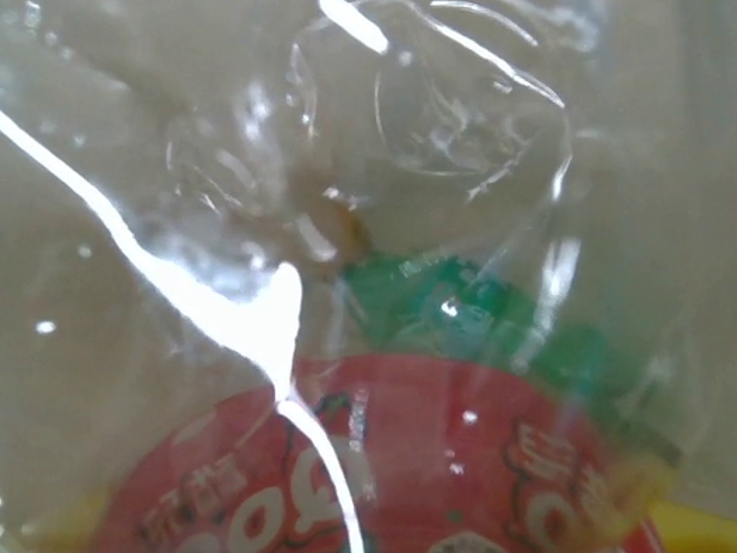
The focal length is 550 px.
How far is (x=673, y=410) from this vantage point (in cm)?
27.6

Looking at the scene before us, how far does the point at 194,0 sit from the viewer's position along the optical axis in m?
0.299

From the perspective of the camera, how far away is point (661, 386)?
0.275 metres

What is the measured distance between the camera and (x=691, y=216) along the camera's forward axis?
0.294m

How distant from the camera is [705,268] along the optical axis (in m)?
0.289

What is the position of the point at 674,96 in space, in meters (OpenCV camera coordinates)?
(0.171, -0.100, 0.309)

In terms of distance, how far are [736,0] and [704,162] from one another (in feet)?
0.285

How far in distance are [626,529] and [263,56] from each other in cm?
29.2

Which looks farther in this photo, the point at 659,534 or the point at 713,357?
the point at 713,357

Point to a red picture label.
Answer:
(381, 520)

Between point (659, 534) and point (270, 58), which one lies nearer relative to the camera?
point (659, 534)

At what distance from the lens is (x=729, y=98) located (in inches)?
11.90

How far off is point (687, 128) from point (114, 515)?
33.4 cm

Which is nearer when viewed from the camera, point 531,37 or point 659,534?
point 659,534

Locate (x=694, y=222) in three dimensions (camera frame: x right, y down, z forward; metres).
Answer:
(0.174, -0.029, 0.294)

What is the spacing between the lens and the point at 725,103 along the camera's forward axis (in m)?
0.303

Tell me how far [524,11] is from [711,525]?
11.53 inches

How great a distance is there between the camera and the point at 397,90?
297 millimetres
